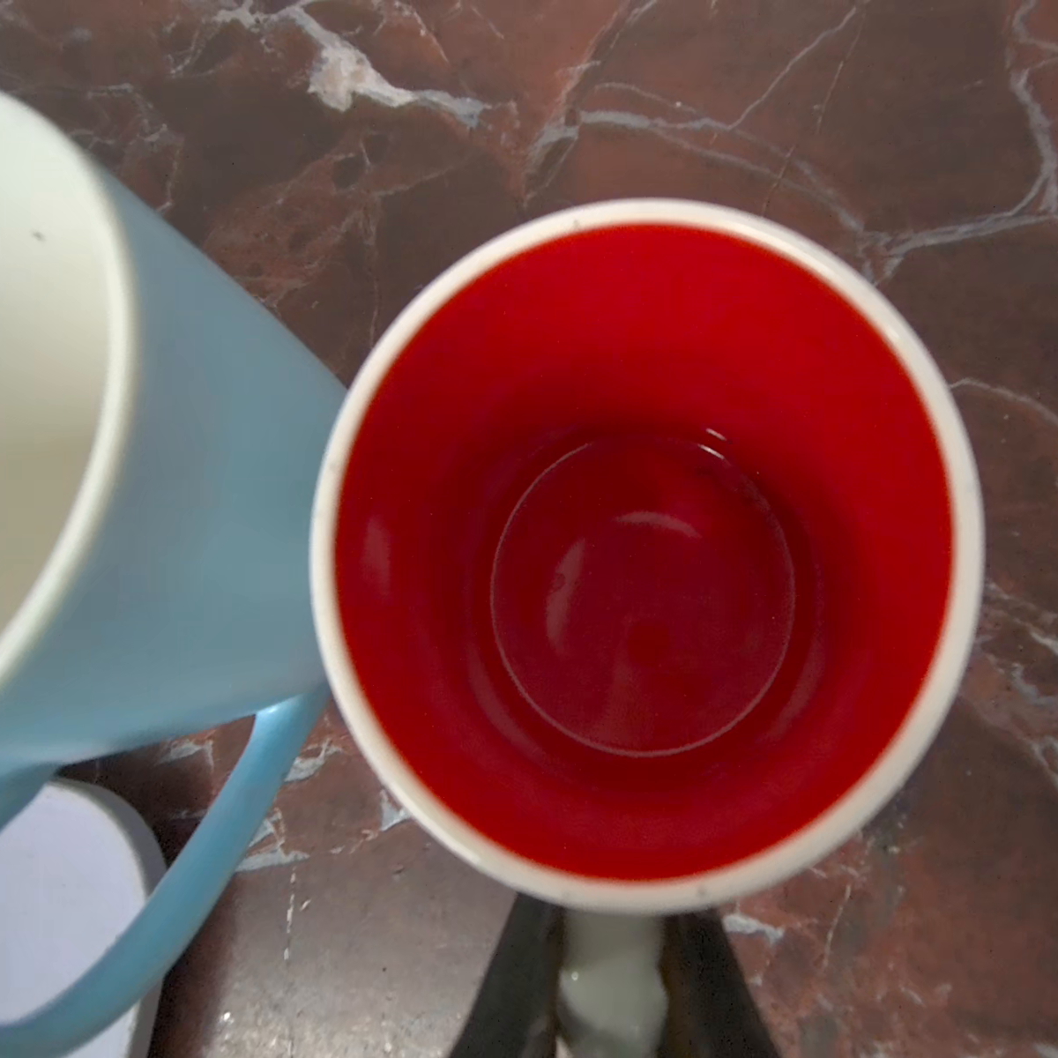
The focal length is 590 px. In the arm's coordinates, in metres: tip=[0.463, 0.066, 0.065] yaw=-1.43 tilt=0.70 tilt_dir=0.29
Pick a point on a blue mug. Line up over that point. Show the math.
Blue mug: pixel (219, 513)
Spot straight below the gripper: (611, 872)
Gap right in the picture: about -0.047 m
Gap up in the picture: about 0.047 m
Picture right, in the arm's axes = (cos(yaw), sin(yaw)) = (cos(-1.43), sin(-1.43)) = (0.140, -0.990)
Picture up, in the arm's axes = (-sin(yaw), cos(yaw)) = (0.990, 0.140)
Move = gap right * picture right + gap up * picture up = -0.047 * (0.140, -0.990) + 0.047 * (0.990, 0.140) = (0.040, 0.053) m
Goal = tip + move = (0.463, 0.066) + (0.040, 0.053) = (0.503, 0.119) m
Length of the move = sqrt(0.040^2 + 0.053^2) = 0.066 m
Already lined up (within 0.02 m)? 0.066 >= 0.02, so no
